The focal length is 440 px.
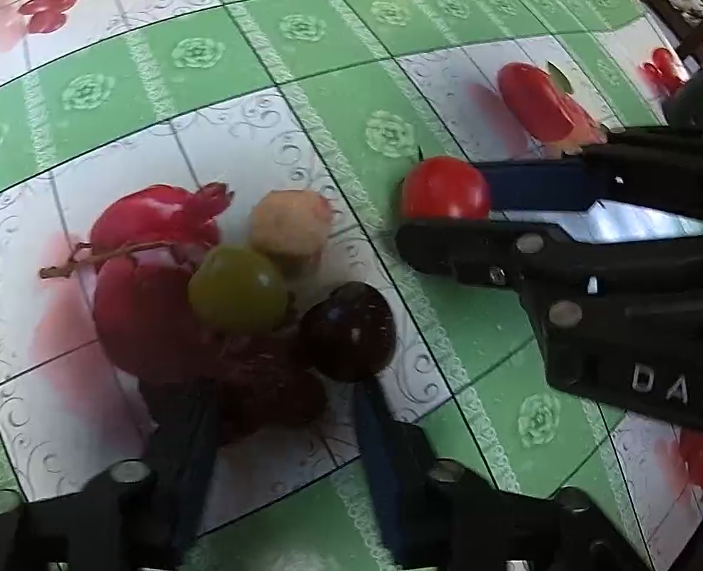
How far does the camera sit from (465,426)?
0.467ft

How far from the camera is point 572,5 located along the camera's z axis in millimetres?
269

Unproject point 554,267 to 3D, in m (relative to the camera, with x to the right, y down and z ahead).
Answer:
(0.045, -0.004, 0.090)

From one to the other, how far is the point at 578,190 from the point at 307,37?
13.2cm

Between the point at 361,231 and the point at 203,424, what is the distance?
86mm

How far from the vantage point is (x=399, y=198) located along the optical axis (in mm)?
162

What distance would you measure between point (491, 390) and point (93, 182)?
158mm

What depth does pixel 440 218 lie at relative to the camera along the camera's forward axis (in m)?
0.127

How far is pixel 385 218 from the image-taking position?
0.516ft

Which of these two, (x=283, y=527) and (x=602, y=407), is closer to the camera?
(x=283, y=527)

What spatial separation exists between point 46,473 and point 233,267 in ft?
0.287

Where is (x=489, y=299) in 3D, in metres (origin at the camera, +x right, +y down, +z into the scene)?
(0.052, 0.005, 0.159)

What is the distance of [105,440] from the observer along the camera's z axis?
0.360 ft

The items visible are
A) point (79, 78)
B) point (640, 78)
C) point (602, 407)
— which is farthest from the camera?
point (640, 78)

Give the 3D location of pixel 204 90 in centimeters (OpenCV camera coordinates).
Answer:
(-5.6, -7.7, 15.3)

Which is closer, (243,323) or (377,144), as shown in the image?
(243,323)

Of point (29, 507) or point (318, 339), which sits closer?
point (29, 507)

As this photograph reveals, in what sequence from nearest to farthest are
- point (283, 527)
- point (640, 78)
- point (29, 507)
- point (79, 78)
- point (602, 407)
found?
point (29, 507), point (283, 527), point (79, 78), point (602, 407), point (640, 78)

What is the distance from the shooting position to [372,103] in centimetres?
17.2

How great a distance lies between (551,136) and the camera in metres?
0.200

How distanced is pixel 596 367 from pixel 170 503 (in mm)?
83

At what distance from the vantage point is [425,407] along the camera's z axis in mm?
140

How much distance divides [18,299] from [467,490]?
13.9 cm
